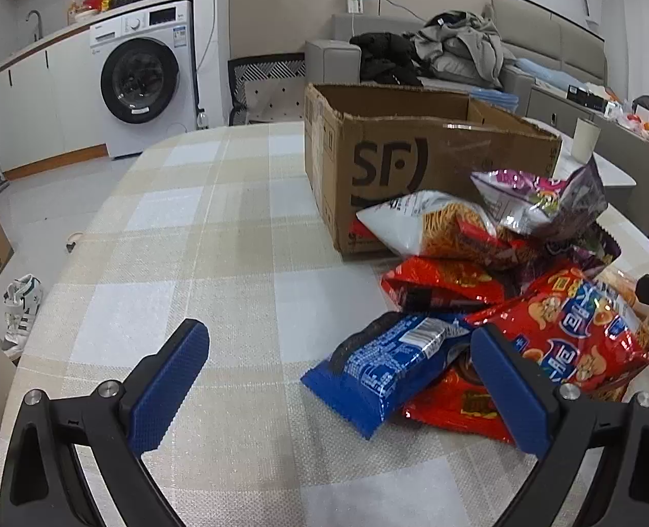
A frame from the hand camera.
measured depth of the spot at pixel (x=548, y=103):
123.7cm
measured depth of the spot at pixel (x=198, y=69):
132.3cm
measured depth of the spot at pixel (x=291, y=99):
200.2cm
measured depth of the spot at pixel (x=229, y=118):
170.4cm
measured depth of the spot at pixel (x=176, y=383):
8.5cm
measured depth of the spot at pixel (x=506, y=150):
20.2cm
